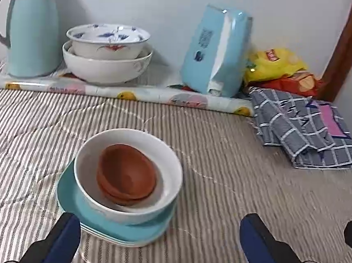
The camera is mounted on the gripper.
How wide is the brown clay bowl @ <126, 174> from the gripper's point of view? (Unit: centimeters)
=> It's about 7.2cm across.
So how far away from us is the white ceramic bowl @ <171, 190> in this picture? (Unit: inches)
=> It's about 11.3in away.
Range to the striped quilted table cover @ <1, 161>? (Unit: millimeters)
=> Roughly 337mm from the viewpoint.
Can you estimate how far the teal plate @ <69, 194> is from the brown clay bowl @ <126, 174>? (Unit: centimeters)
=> Straight line: 7.5cm.
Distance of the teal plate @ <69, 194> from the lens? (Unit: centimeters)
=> Around 29.5cm.
